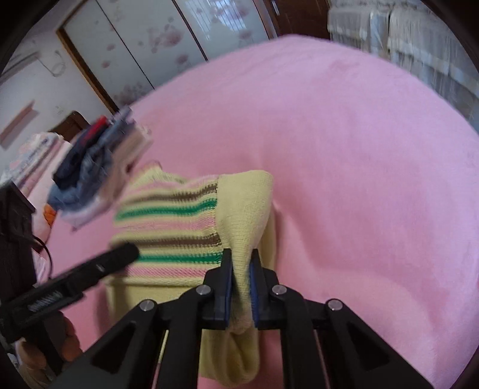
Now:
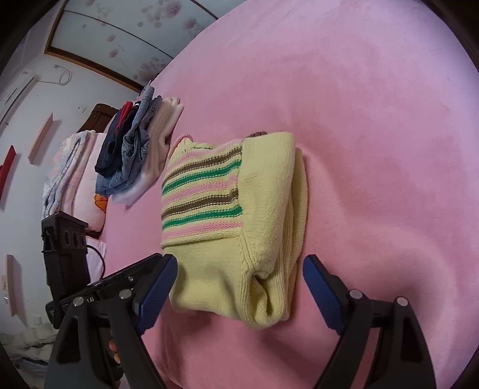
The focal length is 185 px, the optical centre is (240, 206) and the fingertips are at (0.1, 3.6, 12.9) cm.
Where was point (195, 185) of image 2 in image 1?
[159, 219]
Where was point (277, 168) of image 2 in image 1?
[255, 211]
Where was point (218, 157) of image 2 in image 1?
[190, 193]
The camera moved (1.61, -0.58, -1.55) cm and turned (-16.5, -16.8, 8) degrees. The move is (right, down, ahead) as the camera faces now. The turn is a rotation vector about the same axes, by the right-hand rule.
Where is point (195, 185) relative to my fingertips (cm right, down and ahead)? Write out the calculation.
Same point in image 1: (159, 219)
Lens distortion: too large to triangulate
Estimated depth ≈ 18.6 cm
Right of the camera ≈ -4.7 cm
Down from the camera ≈ -2.1 cm
From the fingertips = (right, down, depth) - fingertips = (-4.7, -2.1, 18.6) - (0.1, 3.6, 12.9) = (-4.8, -5.7, 5.7) cm
If I closed now, would that point be between the fingertips? no
